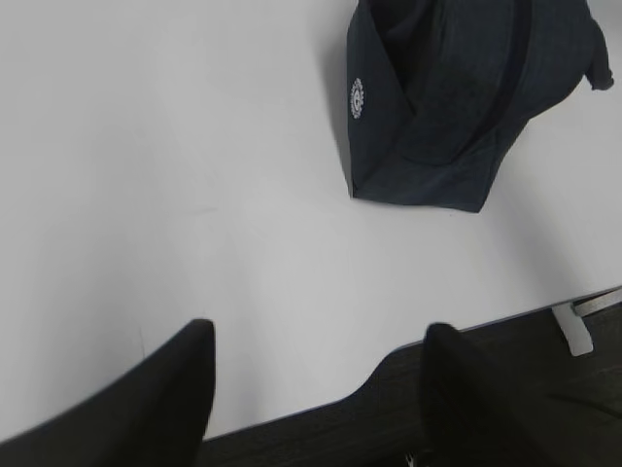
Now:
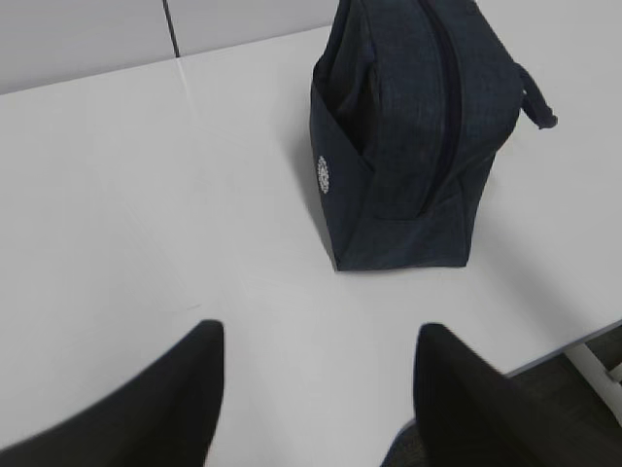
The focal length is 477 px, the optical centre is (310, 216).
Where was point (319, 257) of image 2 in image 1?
[336, 180]
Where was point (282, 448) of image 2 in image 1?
[278, 355]
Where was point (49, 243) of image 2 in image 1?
[64, 118]
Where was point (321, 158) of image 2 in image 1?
[357, 80]
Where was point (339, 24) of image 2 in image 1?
out of view
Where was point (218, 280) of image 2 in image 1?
[233, 187]
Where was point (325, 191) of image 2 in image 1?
[355, 116]
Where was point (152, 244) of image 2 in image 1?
[170, 138]
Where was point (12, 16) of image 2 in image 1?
out of view
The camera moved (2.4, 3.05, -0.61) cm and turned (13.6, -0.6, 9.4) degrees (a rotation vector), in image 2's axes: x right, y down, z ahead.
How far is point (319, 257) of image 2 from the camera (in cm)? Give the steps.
In image 1: (336, 180)
Lens distortion: small
With the camera's turn undone = (336, 180) rotated by (-13.6, 0.6, -9.4) degrees = (344, 289)
Shift in y = 289 - 257 = 32 px
Pixels from centre = 289 - 216 = 73 px
Depth = (focal length * move down - pixels from centre * move ahead) / shift = (477 * 3.05 - 73 * (-0.61)) / 32 = (1454.85 - (-44.53)) / 32 = 1499.38 / 32 = 46.9 cm
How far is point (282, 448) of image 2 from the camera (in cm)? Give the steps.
In image 1: (278, 355)
Lens distortion: small
With the camera's turn undone = (278, 355) rotated by (-13.6, 0.6, -9.4) degrees = (315, 493)
Shift in y = 493 - 448 = 45 px
Pixels from centre = 493 - 216 = 277 px
Depth = (focal length * move down - pixels from centre * move ahead) / shift = (477 * 3.05 - 277 * (-0.61)) / 45 = (1454.85 - (-168.97)) / 45 = 1623.82 / 45 = 36.1 cm
